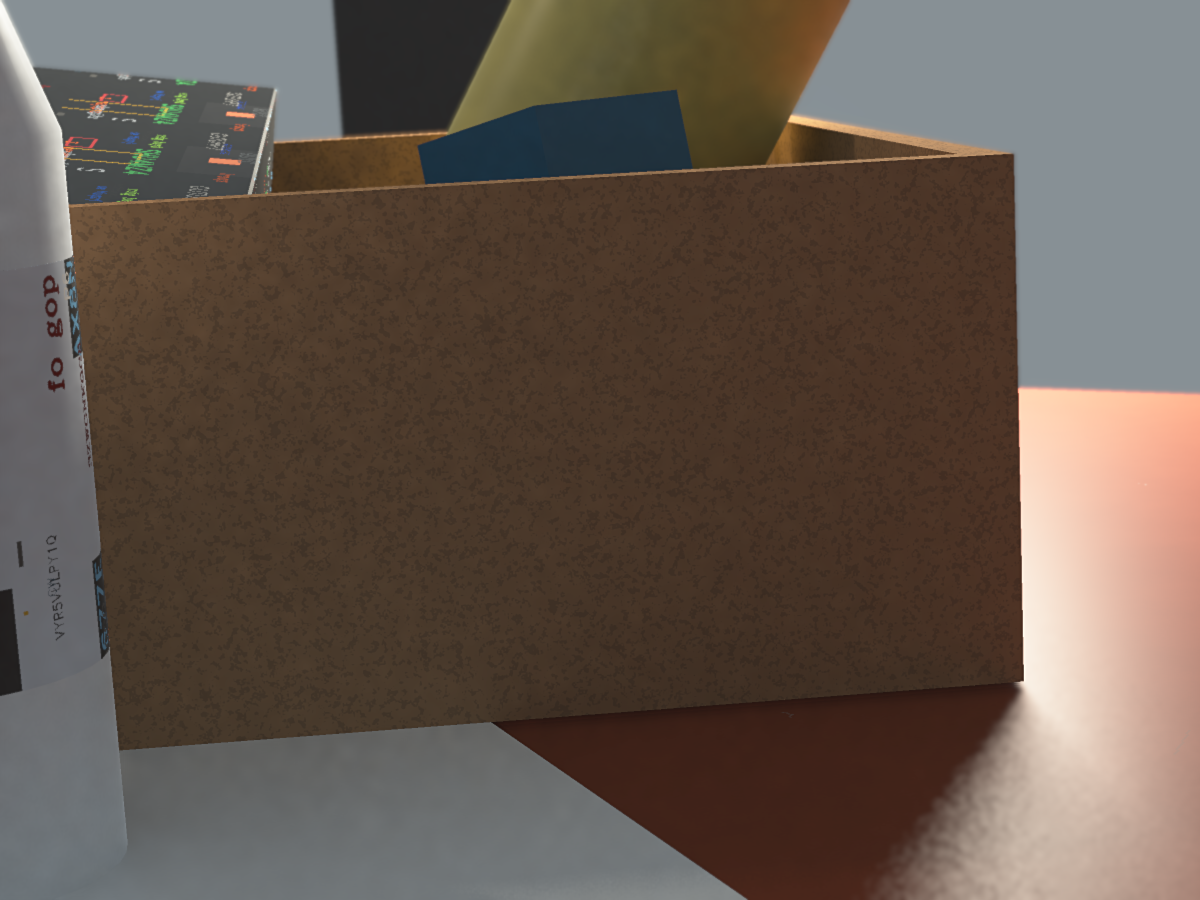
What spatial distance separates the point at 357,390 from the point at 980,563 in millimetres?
145

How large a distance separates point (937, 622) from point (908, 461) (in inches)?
1.50

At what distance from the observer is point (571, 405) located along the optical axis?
19.68 inches

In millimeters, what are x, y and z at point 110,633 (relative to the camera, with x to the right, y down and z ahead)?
(-107, 40, 499)

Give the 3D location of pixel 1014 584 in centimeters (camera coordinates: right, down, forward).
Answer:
(9.4, 3.1, 51.6)

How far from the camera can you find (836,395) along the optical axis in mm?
505

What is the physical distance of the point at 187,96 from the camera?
701 millimetres

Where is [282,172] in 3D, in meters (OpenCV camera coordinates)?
(-0.108, -0.094, 0.771)

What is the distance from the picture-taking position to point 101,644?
427mm

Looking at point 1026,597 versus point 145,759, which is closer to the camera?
point 145,759

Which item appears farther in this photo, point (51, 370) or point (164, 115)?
point (164, 115)

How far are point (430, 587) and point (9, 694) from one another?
12.0cm

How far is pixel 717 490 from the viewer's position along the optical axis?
50.6 centimetres

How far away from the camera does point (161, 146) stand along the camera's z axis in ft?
1.99

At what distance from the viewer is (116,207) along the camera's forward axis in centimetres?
48.4

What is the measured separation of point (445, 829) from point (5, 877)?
0.08m

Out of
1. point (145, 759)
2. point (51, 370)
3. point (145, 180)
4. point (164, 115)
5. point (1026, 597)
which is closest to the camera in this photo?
point (51, 370)

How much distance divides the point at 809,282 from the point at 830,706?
9.6 cm

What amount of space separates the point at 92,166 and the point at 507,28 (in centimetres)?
14.9

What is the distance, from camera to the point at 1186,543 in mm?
650

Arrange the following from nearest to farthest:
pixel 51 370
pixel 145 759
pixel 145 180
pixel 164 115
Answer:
pixel 51 370 < pixel 145 759 < pixel 145 180 < pixel 164 115

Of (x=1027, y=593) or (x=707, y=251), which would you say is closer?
(x=707, y=251)

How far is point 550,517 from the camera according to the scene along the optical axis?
1.653 ft
